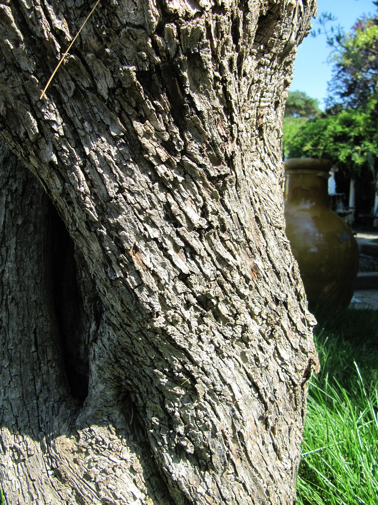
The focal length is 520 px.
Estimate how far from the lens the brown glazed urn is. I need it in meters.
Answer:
2.96 m
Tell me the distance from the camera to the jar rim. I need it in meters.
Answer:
2.99 m
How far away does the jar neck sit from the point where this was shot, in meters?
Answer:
3.04 m
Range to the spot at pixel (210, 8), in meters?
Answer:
1.31 m
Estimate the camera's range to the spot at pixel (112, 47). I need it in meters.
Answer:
1.31 m
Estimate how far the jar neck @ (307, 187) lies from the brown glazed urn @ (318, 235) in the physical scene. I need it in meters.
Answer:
0.30 m
